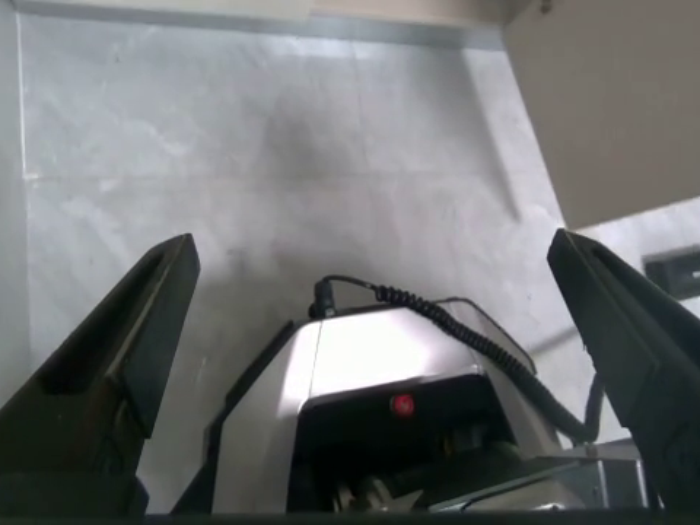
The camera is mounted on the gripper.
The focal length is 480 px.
<question>Compare the depth of the spot at pixel <314, 362> and the spot at pixel <635, 123>. Which is farther?</question>
<answer>spot at pixel <635, 123></answer>
<question>depth of the spot at pixel <299, 369>
Report lengths in centimetres. Number only.</question>
<answer>54.1</answer>
<question>How far off is the spot at pixel <356, 219> from whoever took this picture? Report lengths in centimetres. Number only.</question>
<answer>89.3</answer>
<question>Farther one, the spot at pixel <387, 420> or the spot at pixel <654, 56>?</question>
<answer>spot at pixel <654, 56></answer>
